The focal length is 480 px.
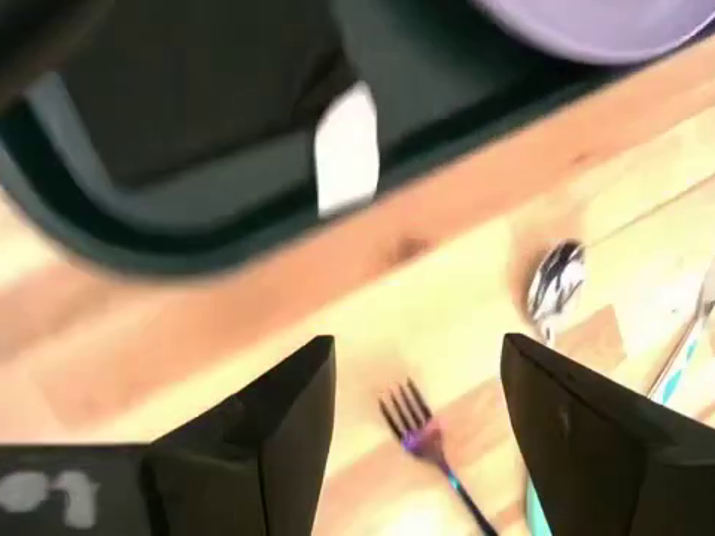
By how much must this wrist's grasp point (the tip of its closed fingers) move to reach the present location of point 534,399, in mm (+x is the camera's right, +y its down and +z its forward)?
(17, 4, -22)

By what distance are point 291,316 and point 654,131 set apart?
258 mm

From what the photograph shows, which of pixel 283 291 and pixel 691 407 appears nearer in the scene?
pixel 283 291

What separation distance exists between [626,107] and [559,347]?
0.156m

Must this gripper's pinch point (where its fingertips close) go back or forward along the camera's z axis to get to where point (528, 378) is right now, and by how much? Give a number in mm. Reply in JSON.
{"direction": "back", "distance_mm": 21}

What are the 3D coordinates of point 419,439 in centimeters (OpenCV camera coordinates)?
(3.6, 10.0, 27.8)

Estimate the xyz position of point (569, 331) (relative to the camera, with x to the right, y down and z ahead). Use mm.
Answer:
(136, 41, 302)

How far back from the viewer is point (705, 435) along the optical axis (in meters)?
0.059

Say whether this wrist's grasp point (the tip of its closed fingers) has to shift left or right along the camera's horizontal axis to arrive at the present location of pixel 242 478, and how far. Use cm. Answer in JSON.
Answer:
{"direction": "left", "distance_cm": 2.8}

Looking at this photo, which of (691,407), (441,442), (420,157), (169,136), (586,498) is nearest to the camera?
(586,498)

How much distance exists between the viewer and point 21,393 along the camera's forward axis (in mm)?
215

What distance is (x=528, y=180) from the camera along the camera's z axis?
10.91 inches

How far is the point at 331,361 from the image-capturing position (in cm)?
9.6

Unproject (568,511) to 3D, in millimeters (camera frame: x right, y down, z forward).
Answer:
(34, 39, 76)

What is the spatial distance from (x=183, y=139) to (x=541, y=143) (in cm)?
19.4

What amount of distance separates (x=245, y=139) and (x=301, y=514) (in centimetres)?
17.8

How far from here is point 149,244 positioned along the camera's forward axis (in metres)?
0.210

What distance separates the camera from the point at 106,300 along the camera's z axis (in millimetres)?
219

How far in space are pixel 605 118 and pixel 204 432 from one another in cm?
30.4

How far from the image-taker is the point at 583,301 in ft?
0.989

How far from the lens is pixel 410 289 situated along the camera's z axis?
0.867 ft

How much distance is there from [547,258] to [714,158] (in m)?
0.159

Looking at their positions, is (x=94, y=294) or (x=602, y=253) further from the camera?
(x=602, y=253)

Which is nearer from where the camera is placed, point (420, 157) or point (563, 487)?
point (563, 487)

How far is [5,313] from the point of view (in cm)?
20.8

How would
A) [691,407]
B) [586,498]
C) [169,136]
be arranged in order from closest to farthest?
[586,498] < [169,136] < [691,407]

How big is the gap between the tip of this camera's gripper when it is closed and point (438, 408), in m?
0.185
